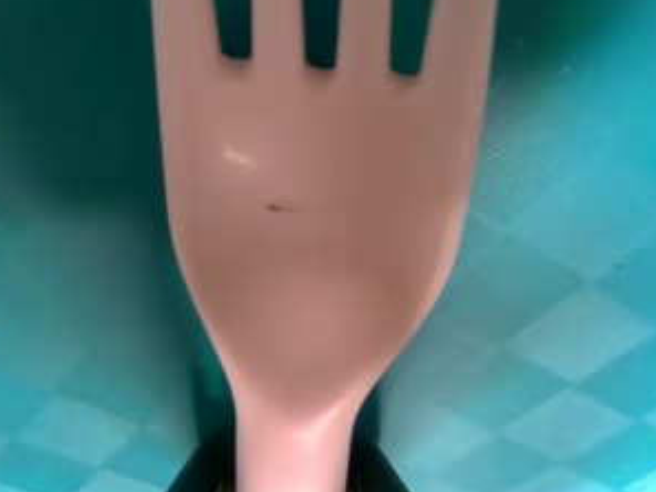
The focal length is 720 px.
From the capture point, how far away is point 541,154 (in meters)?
0.07

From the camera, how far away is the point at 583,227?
72mm

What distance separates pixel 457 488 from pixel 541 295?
40mm

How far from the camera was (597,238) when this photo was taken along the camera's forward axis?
0.07 metres

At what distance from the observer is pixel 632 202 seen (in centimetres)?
7.0

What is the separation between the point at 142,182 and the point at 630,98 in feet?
0.14

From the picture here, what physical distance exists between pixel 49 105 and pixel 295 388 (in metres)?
0.04

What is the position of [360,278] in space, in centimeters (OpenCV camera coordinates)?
(0.3, 0.3, 6.9)

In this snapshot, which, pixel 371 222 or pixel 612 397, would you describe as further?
pixel 612 397

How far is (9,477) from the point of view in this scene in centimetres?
10.1

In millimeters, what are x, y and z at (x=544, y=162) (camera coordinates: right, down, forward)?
(20, -8, 67)

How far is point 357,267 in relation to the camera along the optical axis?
0.07 meters

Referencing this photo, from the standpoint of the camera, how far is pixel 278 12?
5.4 cm

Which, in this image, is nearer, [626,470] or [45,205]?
[45,205]

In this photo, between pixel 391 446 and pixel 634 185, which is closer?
pixel 634 185

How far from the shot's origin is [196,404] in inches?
3.57

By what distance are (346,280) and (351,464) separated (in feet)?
0.09

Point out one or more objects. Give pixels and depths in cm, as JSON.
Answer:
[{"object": "white plastic fork", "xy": [304, 222], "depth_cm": 6.5}]
